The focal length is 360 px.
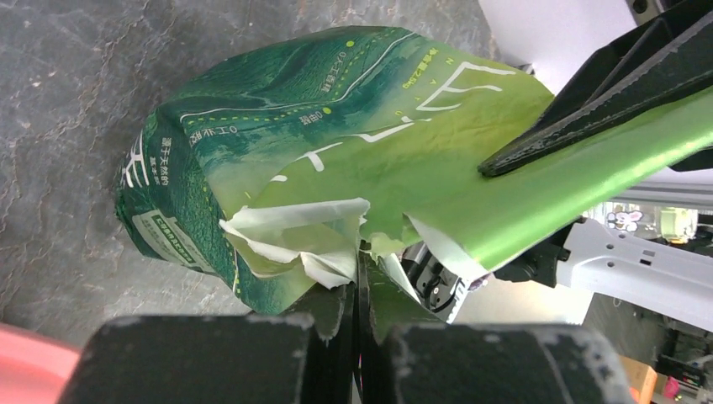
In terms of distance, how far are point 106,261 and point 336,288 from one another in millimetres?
234

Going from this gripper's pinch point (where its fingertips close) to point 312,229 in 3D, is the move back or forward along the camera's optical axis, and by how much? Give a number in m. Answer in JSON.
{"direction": "back", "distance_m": 0.035}

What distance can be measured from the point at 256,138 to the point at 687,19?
0.516ft

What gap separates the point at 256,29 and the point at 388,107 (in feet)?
0.657

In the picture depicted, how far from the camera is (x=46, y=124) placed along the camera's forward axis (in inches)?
8.87

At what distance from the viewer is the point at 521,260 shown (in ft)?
1.262

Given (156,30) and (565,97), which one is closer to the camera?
(565,97)

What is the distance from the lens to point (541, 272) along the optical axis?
37.7cm

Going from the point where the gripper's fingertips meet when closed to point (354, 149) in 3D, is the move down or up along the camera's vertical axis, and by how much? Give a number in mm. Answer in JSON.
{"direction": "up", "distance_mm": 39}

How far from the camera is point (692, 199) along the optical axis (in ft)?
2.037

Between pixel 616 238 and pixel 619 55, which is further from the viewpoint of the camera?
pixel 616 238

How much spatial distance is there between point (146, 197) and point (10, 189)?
9.6cm

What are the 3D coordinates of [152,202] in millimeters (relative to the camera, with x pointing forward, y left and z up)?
(194, 113, 0)

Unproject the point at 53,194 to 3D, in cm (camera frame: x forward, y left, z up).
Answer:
(23.0, 19.8, 0.6)

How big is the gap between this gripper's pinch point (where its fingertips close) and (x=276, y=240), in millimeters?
43

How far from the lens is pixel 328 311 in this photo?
7.8 cm

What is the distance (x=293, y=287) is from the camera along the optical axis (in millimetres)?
119

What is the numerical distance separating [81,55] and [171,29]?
2.40 inches

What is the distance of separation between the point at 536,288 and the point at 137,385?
74.7cm

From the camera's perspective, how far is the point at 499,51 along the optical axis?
530 mm

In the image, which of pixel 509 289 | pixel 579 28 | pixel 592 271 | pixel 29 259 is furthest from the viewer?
pixel 509 289

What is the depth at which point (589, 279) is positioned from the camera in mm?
347

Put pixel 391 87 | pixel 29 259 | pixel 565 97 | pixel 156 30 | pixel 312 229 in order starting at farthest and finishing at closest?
pixel 156 30 → pixel 29 259 → pixel 391 87 → pixel 565 97 → pixel 312 229

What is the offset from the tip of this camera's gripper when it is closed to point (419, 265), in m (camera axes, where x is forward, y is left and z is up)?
(0.308, -0.074, -0.060)

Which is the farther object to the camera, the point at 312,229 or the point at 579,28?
the point at 579,28

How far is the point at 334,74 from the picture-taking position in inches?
6.89

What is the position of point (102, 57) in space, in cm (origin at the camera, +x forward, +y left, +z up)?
(23.9, 17.3, 9.7)
